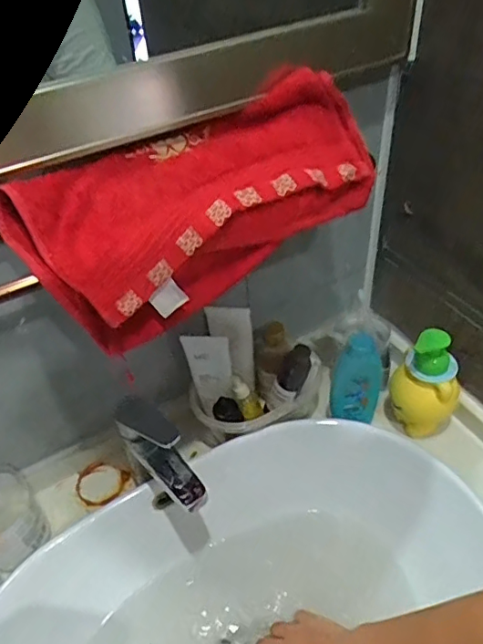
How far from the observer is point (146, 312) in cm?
46.7

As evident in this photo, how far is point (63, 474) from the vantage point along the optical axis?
70.7 cm

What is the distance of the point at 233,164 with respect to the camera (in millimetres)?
491

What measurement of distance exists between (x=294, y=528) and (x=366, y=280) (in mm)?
369

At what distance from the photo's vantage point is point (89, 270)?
0.41m

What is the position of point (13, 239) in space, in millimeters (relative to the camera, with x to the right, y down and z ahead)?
(-184, -66, 426)

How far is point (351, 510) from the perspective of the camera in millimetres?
662

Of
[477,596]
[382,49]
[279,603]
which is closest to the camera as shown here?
[477,596]

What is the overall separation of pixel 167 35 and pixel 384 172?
627 millimetres

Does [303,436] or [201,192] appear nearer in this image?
[201,192]

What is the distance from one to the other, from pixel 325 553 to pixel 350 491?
0.270ft

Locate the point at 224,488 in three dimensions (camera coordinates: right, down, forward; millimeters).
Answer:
(-22, 212, 678)

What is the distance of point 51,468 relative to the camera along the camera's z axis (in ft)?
2.30

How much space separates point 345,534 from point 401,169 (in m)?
0.47

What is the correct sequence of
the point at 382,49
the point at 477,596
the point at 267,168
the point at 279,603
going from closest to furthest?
1. the point at 477,596
2. the point at 267,168
3. the point at 382,49
4. the point at 279,603

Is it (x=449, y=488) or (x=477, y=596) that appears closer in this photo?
(x=477, y=596)

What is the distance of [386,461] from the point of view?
2.137 ft

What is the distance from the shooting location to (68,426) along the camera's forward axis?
2.277 ft

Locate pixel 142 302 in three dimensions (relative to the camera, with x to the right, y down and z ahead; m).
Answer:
(-0.084, -0.017, 0.448)

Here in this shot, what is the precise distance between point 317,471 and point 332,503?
0.04m

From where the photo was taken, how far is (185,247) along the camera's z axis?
45.5 centimetres

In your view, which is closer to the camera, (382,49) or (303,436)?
(382,49)

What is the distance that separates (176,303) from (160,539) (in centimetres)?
33.6
